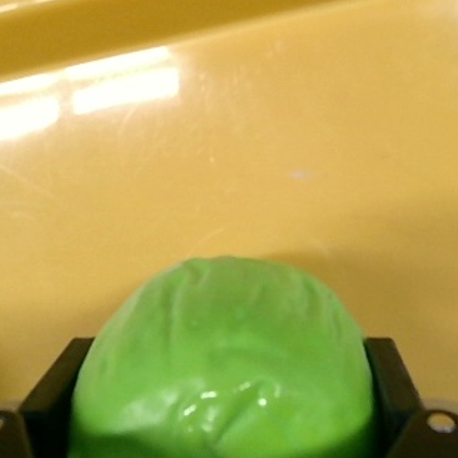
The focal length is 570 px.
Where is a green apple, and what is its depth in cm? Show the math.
Location: (222, 387)
Endpoints: (76, 387), (373, 387)
Span in pixels = 373 - 76 = 297 px
Actual span ≈ 6.3 cm
Distance = focal length * actual span / span in pixels = 570 * 6.3 / 297 = 12.1 cm
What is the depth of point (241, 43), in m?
0.192
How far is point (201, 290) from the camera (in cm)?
12.9
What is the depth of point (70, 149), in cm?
19.6
